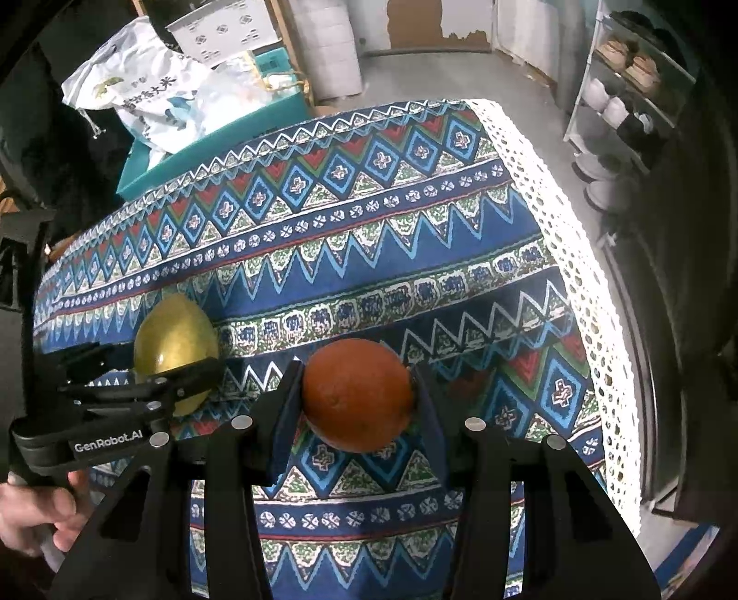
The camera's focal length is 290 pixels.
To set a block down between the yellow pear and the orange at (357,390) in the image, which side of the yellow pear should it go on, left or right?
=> right
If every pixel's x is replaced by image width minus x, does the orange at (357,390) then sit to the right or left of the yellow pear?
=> left
